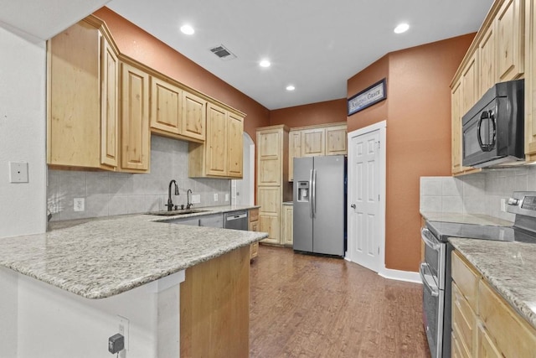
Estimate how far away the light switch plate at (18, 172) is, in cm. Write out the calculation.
Edges: (19, 162), (19, 183)
Real size ≈ 11.7 cm
Apparent size = 183 - 162 = 21 px
Focal length ≈ 250 px
Depth = focal length × real size / apparent size = 250 × 11.7 / 21 = 139.3 cm
